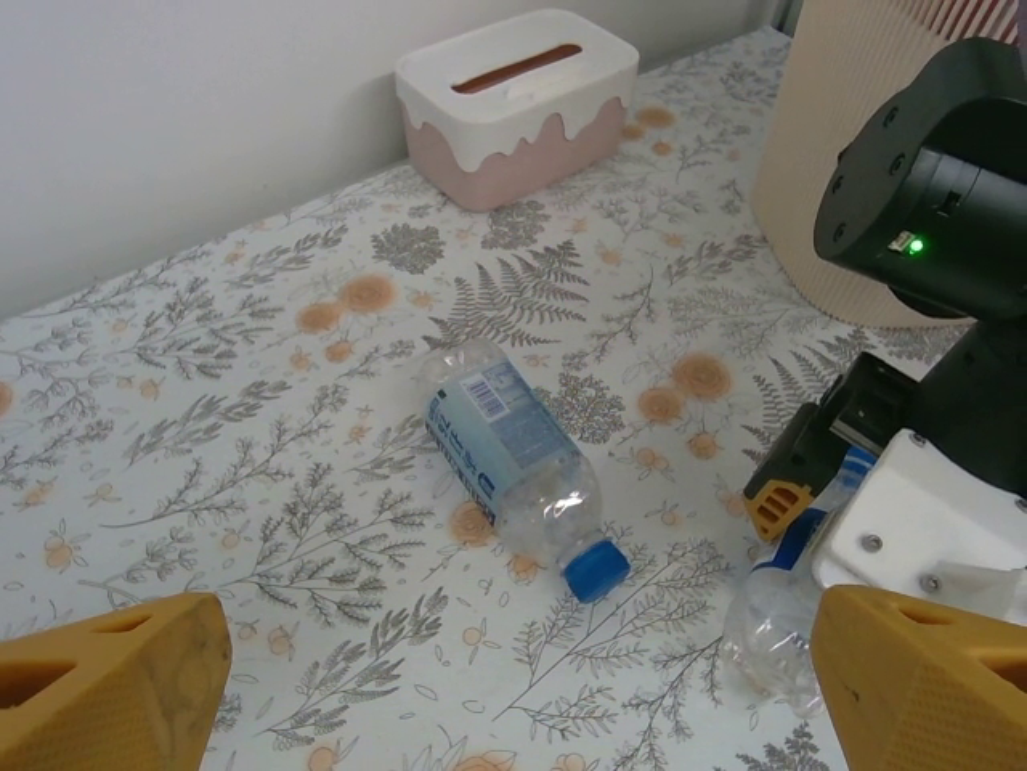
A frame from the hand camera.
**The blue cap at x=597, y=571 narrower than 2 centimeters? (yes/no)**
no

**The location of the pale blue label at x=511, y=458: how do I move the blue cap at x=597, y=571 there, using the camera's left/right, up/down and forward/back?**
4.3 centimeters left / 5.5 centimeters up / 1.8 centimeters forward

